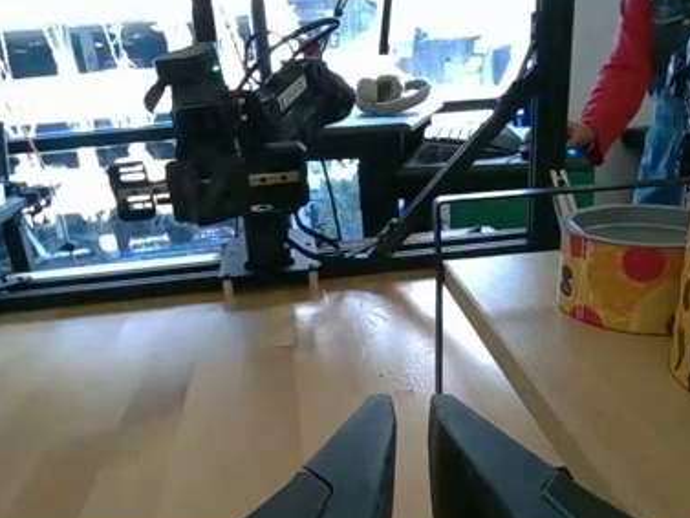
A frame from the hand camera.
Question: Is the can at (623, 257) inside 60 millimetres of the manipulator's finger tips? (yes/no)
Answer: No

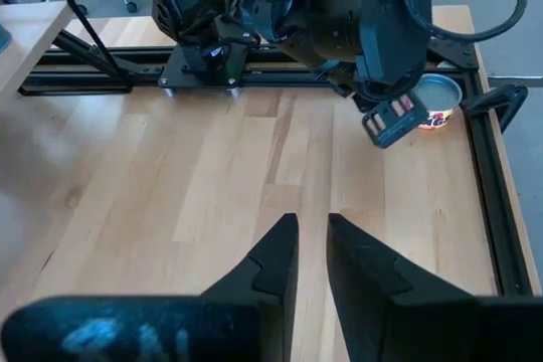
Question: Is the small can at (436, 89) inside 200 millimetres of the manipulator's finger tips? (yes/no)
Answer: No

